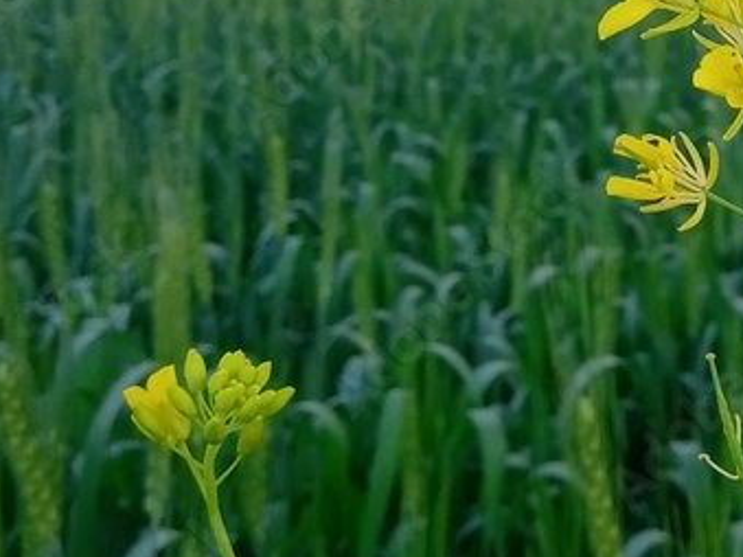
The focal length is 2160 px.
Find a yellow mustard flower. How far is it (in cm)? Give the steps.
Pixel: (207, 404)
Opposite edges: (132, 411), (292, 395)
Span in the image = √((292 - 132)² + (411 - 395)²) = 161 px
Physical span ≈ 3.0 cm
Depth = focal length · physical span / span in the image = 2160 · 3.0 / 161 = 40.2 cm
